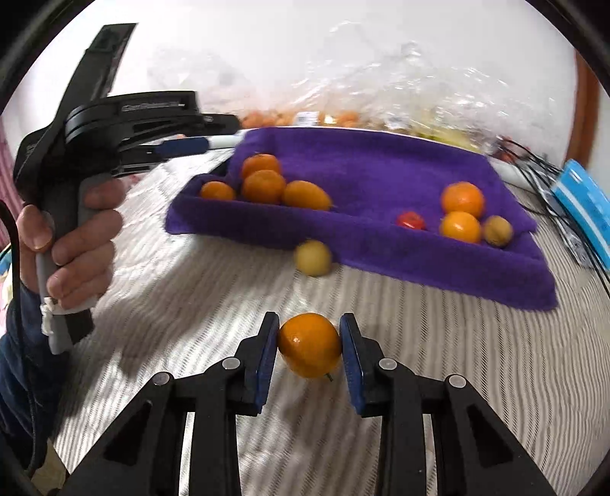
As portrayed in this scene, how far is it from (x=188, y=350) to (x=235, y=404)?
0.319ft

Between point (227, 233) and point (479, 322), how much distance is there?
0.224m

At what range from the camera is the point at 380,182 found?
0.249 metres

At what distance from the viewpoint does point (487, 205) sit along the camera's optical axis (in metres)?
0.199

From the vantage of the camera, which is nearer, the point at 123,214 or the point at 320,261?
the point at 320,261

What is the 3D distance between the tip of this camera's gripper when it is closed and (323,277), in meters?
0.051

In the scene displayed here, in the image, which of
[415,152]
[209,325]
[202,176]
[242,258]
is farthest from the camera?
[415,152]

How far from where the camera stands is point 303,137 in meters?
0.313

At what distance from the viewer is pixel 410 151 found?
27.4 centimetres

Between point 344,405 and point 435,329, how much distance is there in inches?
3.02

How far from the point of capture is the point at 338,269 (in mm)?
177

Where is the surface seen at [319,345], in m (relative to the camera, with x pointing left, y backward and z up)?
(-0.004, -0.102, -0.039)

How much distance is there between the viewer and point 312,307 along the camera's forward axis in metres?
0.157

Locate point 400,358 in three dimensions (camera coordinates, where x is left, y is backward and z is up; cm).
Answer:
(-5.5, -12.6, -6.0)

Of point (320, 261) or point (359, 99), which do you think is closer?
point (320, 261)

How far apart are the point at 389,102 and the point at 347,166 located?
7.26 inches

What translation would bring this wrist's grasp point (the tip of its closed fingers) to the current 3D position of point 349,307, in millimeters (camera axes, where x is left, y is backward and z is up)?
(-25, -25, 4)

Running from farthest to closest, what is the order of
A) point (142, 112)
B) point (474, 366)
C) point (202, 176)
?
point (202, 176) > point (474, 366) > point (142, 112)

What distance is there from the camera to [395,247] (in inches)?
6.10

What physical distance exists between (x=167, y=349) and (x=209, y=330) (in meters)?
0.037

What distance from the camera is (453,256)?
0.460 feet

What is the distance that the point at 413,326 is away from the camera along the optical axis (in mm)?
139

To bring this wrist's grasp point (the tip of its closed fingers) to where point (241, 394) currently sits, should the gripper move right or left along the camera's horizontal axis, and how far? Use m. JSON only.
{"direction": "left", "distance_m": 0.024}

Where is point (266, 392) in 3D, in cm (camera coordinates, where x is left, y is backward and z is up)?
(1.6, -7.5, -4.9)

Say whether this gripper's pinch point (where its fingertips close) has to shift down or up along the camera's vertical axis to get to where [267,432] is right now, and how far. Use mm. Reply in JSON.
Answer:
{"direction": "down", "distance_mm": 60}

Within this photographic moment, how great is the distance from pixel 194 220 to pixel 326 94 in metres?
0.337

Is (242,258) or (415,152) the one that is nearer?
(242,258)
